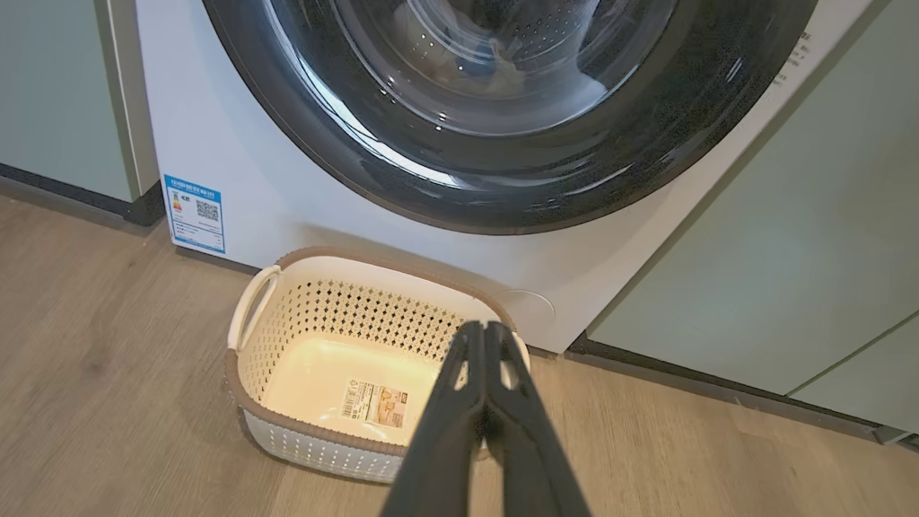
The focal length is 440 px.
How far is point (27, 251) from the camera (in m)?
0.551
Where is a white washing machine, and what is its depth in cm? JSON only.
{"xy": [477, 118], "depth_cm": 45.5}
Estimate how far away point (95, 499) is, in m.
0.408
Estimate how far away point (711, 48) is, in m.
0.361
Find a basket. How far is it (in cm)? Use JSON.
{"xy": [345, 321], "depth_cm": 59.9}
